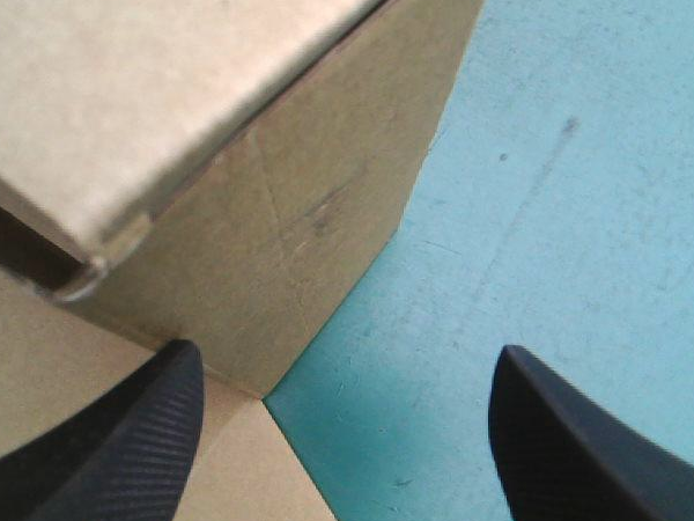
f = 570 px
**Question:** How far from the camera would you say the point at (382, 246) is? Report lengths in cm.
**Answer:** 24.7 cm

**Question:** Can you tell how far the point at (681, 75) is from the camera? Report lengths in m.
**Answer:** 0.288 m

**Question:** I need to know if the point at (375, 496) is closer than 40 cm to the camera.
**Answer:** yep

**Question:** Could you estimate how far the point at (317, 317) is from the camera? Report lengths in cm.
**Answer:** 22.1 cm

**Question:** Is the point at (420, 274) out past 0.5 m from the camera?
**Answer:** nope

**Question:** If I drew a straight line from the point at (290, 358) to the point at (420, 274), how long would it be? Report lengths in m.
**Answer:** 0.076 m

